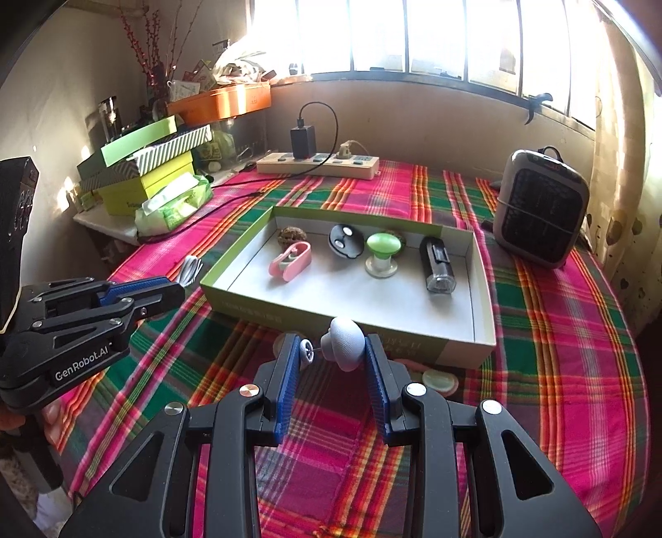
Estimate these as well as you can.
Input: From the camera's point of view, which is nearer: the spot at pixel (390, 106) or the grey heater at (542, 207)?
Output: grey heater at (542, 207)
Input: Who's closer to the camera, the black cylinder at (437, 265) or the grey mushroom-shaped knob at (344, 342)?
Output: grey mushroom-shaped knob
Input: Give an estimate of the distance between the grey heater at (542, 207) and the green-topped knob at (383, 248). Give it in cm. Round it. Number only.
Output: 20
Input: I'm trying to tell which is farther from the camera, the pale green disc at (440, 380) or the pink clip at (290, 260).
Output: pink clip
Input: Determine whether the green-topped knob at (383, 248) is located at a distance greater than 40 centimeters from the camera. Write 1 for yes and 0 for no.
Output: 0
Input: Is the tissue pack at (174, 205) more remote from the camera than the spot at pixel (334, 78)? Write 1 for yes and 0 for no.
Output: 0
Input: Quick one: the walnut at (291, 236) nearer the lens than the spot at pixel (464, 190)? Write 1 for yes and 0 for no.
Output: 1
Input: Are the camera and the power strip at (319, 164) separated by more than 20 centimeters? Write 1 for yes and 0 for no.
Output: 1
